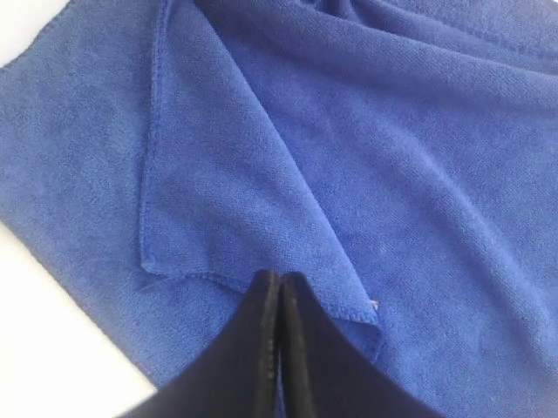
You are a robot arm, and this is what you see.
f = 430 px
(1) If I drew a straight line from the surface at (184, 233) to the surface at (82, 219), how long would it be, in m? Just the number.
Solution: 0.059
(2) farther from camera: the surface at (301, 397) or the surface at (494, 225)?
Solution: surface at (494, 225)
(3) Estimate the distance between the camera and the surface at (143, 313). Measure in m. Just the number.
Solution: 0.226
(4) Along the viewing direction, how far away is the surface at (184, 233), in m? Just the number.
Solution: 0.229
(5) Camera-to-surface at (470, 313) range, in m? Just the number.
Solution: 0.211
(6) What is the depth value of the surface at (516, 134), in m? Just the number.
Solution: 0.217
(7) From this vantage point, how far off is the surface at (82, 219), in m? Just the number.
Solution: 0.239
